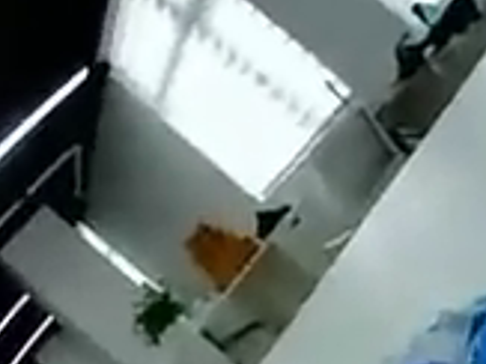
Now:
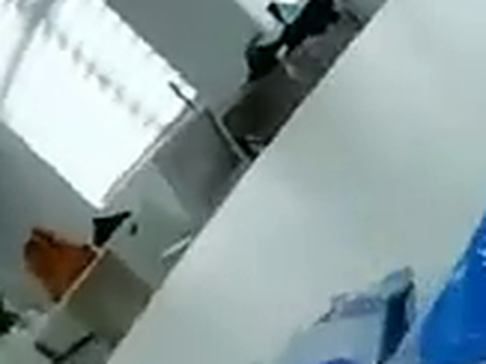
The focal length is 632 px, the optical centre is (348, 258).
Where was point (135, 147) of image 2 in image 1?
[294, 143]
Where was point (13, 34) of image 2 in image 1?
[168, 38]
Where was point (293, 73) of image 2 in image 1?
[440, 71]
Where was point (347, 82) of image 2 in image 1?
[482, 94]
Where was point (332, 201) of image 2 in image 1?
[457, 219]
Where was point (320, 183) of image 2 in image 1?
[451, 200]
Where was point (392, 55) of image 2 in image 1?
out of view
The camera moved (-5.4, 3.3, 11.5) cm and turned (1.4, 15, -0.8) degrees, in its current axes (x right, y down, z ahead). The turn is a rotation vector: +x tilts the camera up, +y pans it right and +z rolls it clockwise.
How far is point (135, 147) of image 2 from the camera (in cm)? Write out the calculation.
Match in image 1: (294, 143)
Lens distortion: too large to triangulate
Depth by eye ≈ 446.2 cm
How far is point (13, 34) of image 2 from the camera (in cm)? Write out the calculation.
Match in image 1: (168, 38)
Lens distortion: too large to triangulate
Depth by eye ≈ 411.7 cm
